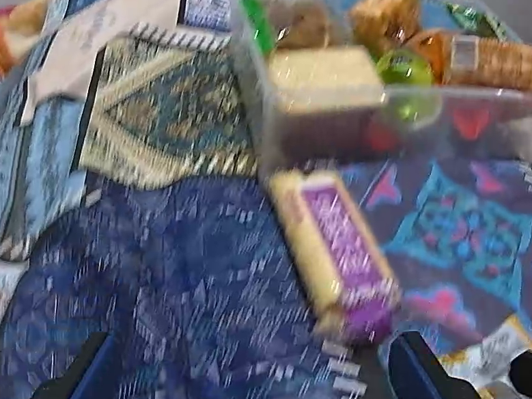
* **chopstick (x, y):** not in frame
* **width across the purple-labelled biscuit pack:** 0.043 m
